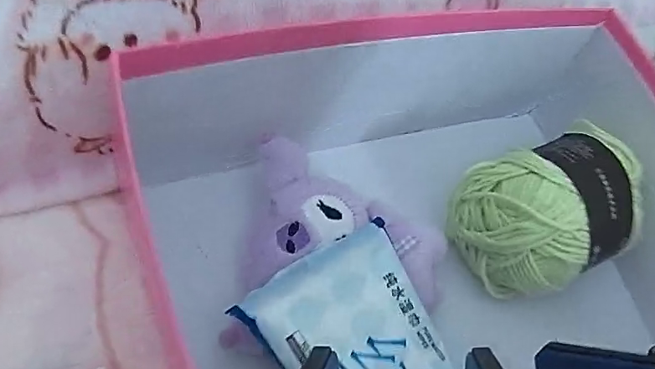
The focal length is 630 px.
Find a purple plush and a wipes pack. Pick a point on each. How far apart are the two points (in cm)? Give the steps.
Purple plush: at (309, 211), depth ≈ 29.5 cm
Wipes pack: at (347, 298), depth ≈ 27.3 cm
Difference across the image ≈ 4.3 cm
Depth difference = 29.5 − 27.3 = 2.2 cm
Straight-line distance = √(difference across the image² + depth difference²) = √(4.3² + 2.2²) = 4.8 cm
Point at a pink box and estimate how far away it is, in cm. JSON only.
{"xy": [393, 106], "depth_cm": 35.1}
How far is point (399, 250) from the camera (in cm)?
30.6
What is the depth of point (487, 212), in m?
0.320
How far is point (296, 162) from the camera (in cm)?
30.4
